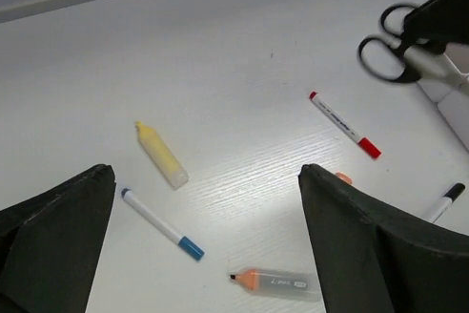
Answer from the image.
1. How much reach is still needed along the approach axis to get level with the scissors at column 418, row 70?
11.8 centimetres
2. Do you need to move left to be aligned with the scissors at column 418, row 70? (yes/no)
no
